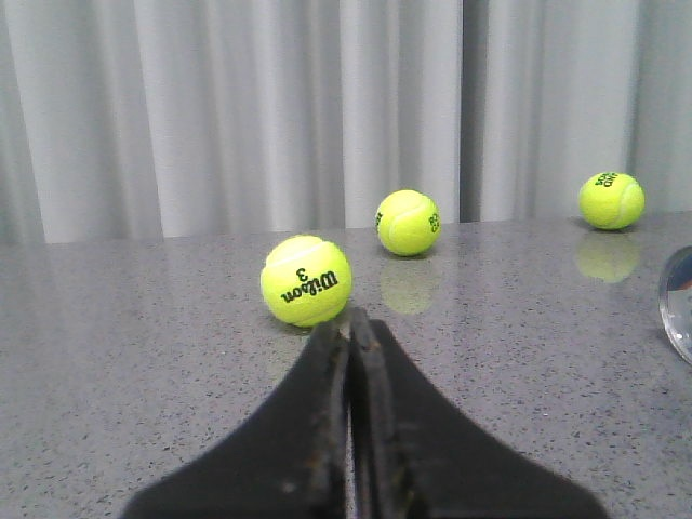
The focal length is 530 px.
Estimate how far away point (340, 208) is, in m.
0.695
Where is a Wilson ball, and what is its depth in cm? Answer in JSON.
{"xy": [306, 280], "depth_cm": 37.2}
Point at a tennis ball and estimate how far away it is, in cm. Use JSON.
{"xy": [611, 197], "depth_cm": 58.8}
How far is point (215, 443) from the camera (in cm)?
27.2
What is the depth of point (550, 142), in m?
0.690
